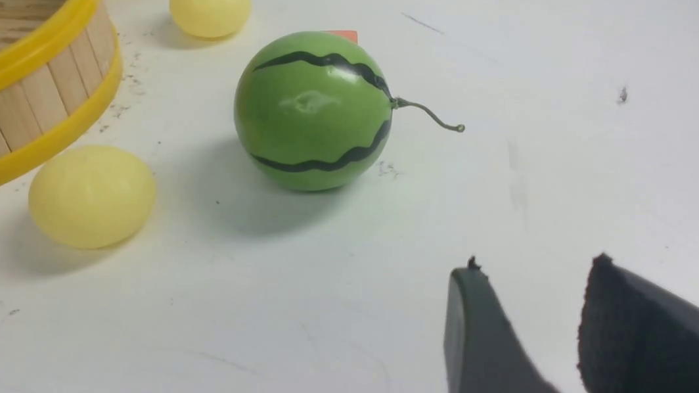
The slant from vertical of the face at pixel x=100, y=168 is 72°.
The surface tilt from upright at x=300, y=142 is 18°.
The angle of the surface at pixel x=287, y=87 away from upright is 51°.
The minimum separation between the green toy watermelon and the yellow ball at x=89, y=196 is 4.3 cm.
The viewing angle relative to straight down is 44°.
